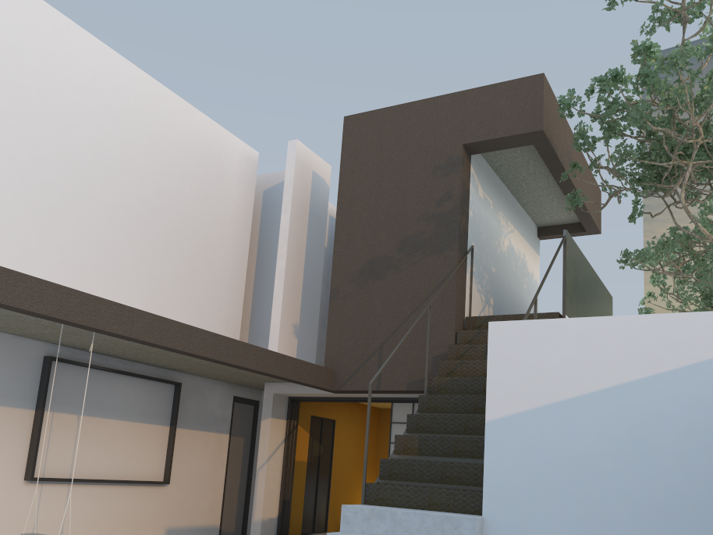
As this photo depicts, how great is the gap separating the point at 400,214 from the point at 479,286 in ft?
4.45

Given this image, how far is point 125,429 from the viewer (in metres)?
8.06

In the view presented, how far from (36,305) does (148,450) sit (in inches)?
150

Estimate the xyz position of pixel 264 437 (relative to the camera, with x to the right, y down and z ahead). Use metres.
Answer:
(-1.25, 2.30, 9.17)

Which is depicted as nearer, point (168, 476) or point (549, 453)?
point (549, 453)

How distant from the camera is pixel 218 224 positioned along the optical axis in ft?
32.6

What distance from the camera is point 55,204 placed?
761 centimetres

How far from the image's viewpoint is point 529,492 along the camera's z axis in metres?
4.93

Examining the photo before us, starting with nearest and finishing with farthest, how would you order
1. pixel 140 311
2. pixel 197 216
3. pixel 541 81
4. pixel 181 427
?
pixel 140 311 → pixel 541 81 → pixel 181 427 → pixel 197 216

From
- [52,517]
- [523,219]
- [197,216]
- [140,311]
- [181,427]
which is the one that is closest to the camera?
[140,311]

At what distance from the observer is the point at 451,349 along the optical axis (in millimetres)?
7623

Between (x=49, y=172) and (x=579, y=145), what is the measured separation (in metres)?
5.77

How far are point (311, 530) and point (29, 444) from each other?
441 centimetres

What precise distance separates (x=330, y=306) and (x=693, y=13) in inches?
198

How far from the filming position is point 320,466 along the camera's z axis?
1017 centimetres

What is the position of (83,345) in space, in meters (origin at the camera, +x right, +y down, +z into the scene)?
(-2.91, 0.83, 7.34)

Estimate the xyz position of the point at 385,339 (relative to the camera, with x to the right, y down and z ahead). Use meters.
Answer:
(0.36, 0.87, 8.34)

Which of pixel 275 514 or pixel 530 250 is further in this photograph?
pixel 530 250

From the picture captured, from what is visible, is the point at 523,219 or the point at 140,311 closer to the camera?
the point at 140,311

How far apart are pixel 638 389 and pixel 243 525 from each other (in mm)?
6851

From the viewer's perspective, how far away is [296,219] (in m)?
10.2

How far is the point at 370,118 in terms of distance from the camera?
9426mm

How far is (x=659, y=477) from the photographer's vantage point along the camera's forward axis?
454cm
